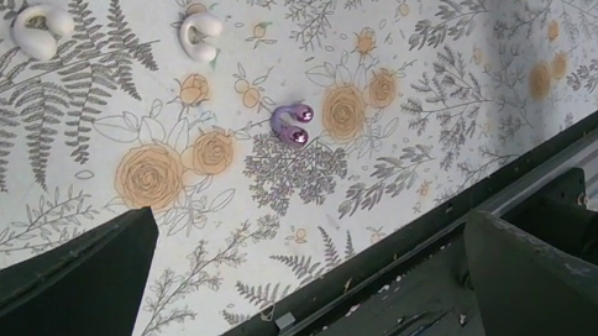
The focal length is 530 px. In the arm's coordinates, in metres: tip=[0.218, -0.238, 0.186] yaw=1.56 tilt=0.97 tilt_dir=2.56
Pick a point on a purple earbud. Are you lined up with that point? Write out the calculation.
Purple earbud: pixel (292, 135)
Spot straight below the gripper: (110, 162)
Offset right in the picture ≈ 0.111 m
Offset up in the picture ≈ 0.011 m
Picture right, in the arm's axes = (cos(yaw), sin(yaw)) = (cos(1.56), sin(1.56)) = (0.011, 1.000)
Picture up, in the arm's axes = (-sin(yaw), cos(yaw)) = (-1.000, 0.011)
Move = offset right × picture right + offset up × picture up = 0.111 × (0.011, 1.000) + 0.011 × (-1.000, 0.011) = (-0.010, 0.111) m
Target = tip + move = (0.218, -0.238) + (-0.010, 0.111) = (0.208, -0.127) m
Length of the move = √((-0.010)² + 0.111²) = 0.111 m
Lined up (within 0.02 m)? 0.111 ≥ 0.02, so no
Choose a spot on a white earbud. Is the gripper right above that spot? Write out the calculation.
White earbud: pixel (33, 40)
Spot straight below the gripper: (110, 162)
Offset right in the picture ≈ -0.038 m
Offset up in the picture ≈ 0.062 m
Picture right, in the arm's axes = (cos(yaw), sin(yaw)) = (cos(1.56), sin(1.56)) = (0.011, 1.000)
Picture up, in the arm's axes = (-sin(yaw), cos(yaw)) = (-1.000, 0.011)
Move = offset right × picture right + offset up × picture up = -0.038 × (0.011, 1.000) + 0.062 × (-1.000, 0.011) = (-0.062, -0.037) m
Target = tip + move = (0.218, -0.238) + (-0.062, -0.037) = (0.156, -0.275) m
Length of the move = √((-0.062)² + (-0.037)²) = 0.072 m
Lined up (within 0.02 m)? 0.072 ≥ 0.02, so no
